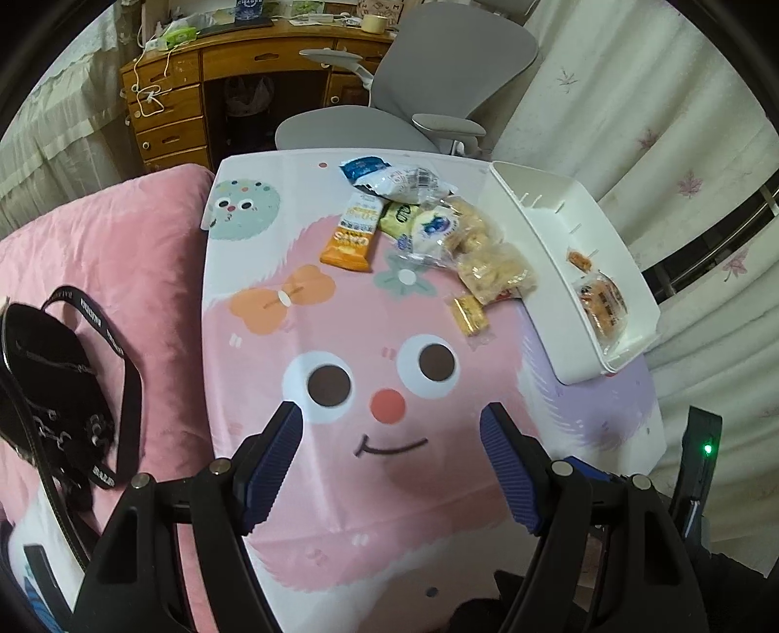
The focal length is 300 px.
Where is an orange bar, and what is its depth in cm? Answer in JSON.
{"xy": [348, 239], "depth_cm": 31.8}
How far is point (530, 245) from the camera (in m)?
0.32
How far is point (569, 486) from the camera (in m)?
0.06
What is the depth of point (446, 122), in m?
0.51
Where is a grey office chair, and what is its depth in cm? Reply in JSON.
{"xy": [414, 98], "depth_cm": 71.0}
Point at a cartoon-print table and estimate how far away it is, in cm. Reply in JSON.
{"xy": [341, 487], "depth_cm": 23.4}
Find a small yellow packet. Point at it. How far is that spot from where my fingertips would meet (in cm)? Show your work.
Where the fingertips would meet: at (387, 408), depth ≈ 13.1 cm
Small yellow packet: at (469, 314), depth ≈ 31.7 cm
Ahead = object depth - fingertip depth = 31.7 - 13.1 = 18.6 cm
Right of the fingertips ≈ 8.8 cm
Down from the fingertips ≈ -5.1 cm
Total distance = √(ahead² + right² + down²) = √(18.6² + 8.8² + (-5.1)²) = 21.2 cm
